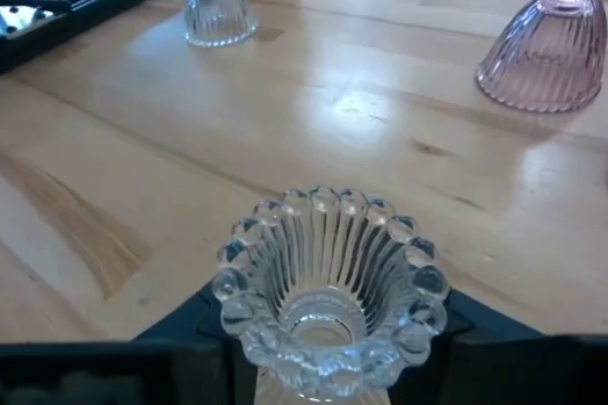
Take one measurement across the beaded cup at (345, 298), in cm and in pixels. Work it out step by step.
Actual span ≈ 4.3 cm
Endpoints: (216, 298), (444, 298)
Span in the image = 444 - 216 = 228 px
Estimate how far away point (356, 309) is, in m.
0.097
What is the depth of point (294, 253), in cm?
9.6
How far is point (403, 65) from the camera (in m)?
0.266
